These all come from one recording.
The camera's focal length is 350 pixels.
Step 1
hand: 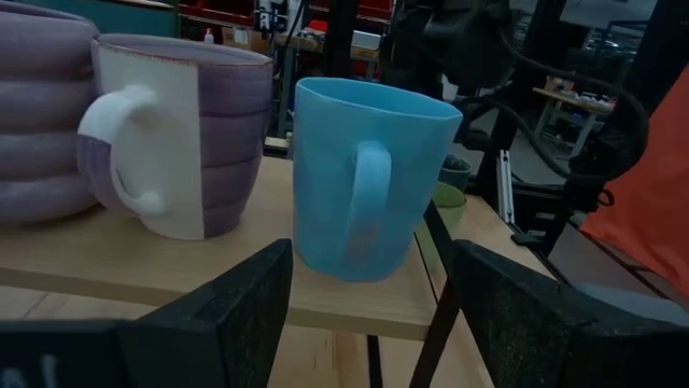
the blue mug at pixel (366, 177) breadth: 7.6 centimeters
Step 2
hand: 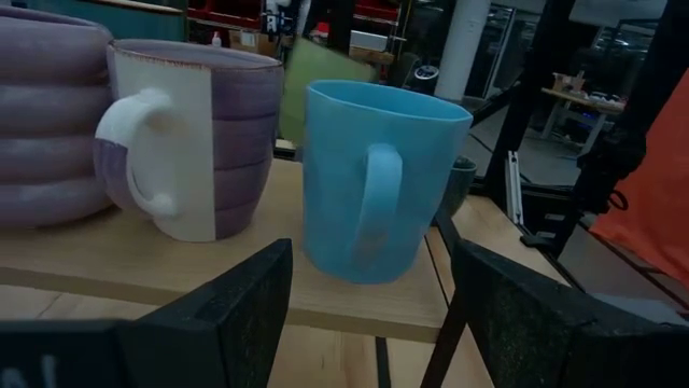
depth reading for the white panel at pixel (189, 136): 16.3 centimeters
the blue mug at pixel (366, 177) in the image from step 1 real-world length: 12.3 centimeters
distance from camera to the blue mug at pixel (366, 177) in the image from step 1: 13.6 centimeters
